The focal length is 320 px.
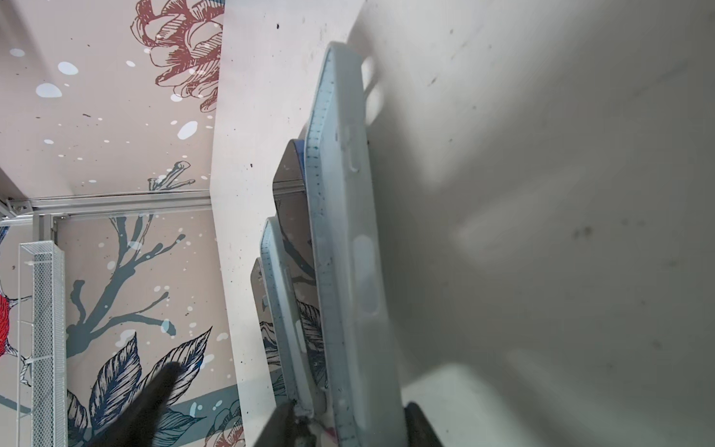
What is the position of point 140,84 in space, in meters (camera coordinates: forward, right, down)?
(0.509, -0.345, -0.206)

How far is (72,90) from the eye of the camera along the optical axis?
0.49 meters

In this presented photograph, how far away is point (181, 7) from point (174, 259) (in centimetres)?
57.8

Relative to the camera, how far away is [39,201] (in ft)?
2.32

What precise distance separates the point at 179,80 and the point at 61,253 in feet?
1.49

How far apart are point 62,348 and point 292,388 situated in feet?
2.15

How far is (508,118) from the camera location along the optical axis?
0.09 m

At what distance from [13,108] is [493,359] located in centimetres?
72.8

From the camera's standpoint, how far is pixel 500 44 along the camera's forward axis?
0.282 ft

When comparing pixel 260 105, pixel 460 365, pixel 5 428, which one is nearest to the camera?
pixel 460 365

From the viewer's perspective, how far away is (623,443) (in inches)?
2.78

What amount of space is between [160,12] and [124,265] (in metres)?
0.58

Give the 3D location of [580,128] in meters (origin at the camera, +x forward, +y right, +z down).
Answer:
(0.072, 0.048, -0.019)

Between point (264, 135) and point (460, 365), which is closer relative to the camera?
point (460, 365)

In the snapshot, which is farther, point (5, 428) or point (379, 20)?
point (5, 428)

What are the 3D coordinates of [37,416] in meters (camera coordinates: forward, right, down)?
(0.592, -0.614, 0.348)

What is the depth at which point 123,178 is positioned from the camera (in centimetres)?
72.4

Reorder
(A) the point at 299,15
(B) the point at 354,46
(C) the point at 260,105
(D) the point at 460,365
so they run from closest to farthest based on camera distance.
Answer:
(D) the point at 460,365, (B) the point at 354,46, (A) the point at 299,15, (C) the point at 260,105

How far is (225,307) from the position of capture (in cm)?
82.8

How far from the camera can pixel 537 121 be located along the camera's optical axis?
3.14 inches

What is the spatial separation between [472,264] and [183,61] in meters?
0.55

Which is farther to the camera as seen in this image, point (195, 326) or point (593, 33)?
point (195, 326)

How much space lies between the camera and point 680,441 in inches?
2.46
